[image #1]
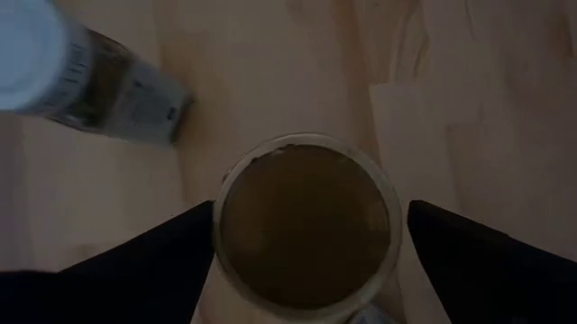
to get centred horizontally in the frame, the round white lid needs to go right.
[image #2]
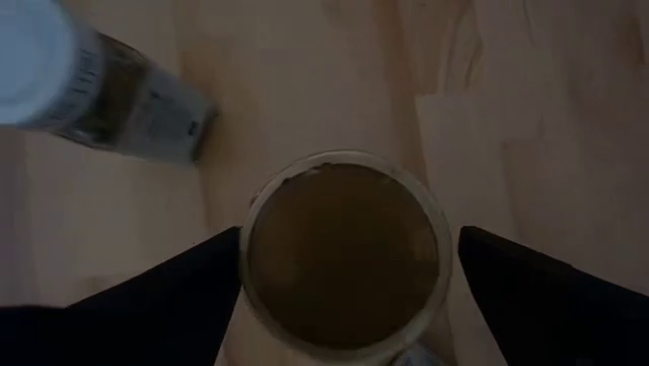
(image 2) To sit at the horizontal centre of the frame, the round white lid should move right.
